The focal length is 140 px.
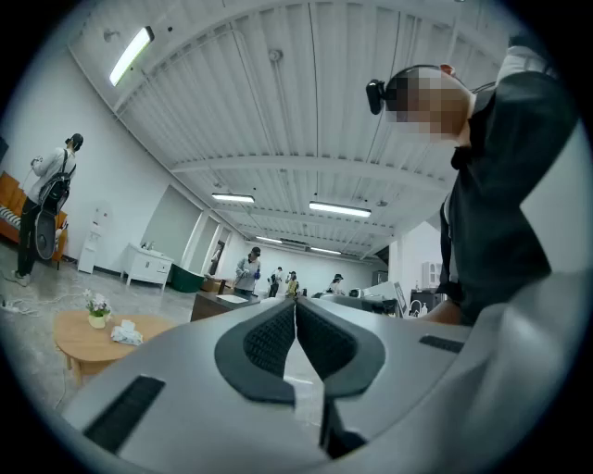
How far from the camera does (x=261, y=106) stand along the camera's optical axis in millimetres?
1343

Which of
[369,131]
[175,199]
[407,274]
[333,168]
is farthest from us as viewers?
[175,199]

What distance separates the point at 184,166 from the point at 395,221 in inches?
202.07

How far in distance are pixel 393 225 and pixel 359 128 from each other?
283.1cm

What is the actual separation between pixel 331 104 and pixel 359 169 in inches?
37.43

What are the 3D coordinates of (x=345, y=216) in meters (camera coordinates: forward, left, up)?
(3.419, -1.293, 0.392)

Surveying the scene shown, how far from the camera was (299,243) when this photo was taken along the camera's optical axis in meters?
5.28

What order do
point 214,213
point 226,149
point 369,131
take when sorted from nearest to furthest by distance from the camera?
1. point 369,131
2. point 226,149
3. point 214,213

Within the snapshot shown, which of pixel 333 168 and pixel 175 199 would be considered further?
pixel 175 199

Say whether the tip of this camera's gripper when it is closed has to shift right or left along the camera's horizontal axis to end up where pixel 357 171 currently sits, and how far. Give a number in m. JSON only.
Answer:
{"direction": "right", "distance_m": 0.881}

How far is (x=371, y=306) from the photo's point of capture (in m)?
0.18

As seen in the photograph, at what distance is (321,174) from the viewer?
2287 millimetres

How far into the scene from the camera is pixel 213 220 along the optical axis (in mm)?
4822

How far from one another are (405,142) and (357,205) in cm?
164.9

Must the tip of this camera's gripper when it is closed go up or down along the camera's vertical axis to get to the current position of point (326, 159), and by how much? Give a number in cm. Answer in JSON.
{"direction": "up", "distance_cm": 112.4}

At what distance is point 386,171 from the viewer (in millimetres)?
1722

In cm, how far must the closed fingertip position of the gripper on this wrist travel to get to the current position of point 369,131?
201.8

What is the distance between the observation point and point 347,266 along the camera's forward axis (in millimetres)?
5013

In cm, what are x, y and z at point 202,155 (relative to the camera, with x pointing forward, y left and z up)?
(230.4, 183.6, 151.7)

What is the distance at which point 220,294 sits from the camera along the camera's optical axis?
156.3 cm

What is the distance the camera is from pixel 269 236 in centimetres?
520.3

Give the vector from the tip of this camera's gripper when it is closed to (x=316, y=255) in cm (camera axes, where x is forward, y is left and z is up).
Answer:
(517.5, -84.5, -89.0)

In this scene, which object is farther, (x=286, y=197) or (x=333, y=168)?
(x=286, y=197)

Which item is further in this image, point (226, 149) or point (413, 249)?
point (413, 249)

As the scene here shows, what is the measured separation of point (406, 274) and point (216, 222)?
20.130 feet

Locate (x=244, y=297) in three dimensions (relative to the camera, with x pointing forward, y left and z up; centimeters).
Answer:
(184.5, 72.3, -95.8)

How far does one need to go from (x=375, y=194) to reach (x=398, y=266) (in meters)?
1.74
